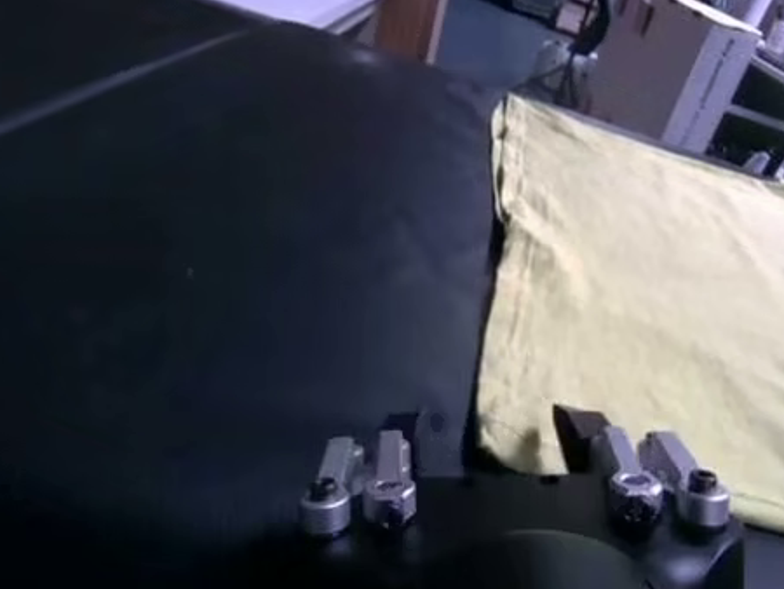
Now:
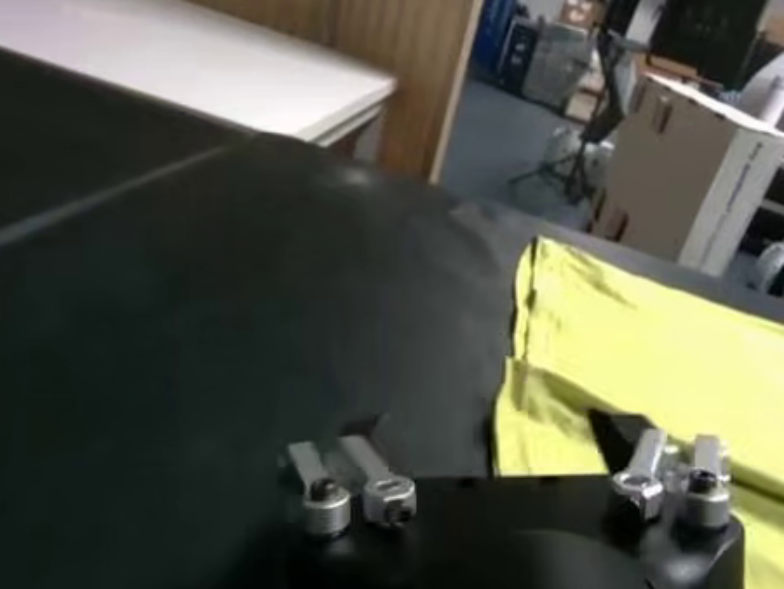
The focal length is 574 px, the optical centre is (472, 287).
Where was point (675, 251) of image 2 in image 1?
hidden
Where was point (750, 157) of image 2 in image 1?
[722, 54]
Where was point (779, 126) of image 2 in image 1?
[760, 28]
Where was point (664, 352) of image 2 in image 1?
[618, 187]
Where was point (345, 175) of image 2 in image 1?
[355, 55]
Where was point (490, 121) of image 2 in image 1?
[478, 33]
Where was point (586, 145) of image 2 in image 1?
[574, 56]
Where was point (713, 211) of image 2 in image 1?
[688, 107]
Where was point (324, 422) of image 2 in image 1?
[364, 206]
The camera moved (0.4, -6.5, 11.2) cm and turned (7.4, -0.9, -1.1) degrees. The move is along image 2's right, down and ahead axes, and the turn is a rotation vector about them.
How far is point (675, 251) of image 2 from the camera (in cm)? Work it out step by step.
Match in image 1: hidden, so can't triangulate
Estimated depth: about 123.2 cm
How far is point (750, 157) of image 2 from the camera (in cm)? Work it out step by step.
Match in image 1: (722, 54)
Lens distortion: small
With the camera's turn undone = (722, 54) rotated by (-7.4, 0.9, 1.1) degrees = (726, 140)
Disparity in x = 726 - 750 = -24 px
Pixels from centre = 726 - 472 = 254 px
Depth = (focal length * move right - pixels from centre * move ahead) / disparity = (574 * 0.4 - 254 * 11.2) / (-24) = (229.6 - 2844.8) / (-24) = -2615.2 / (-24) = 109.0 cm
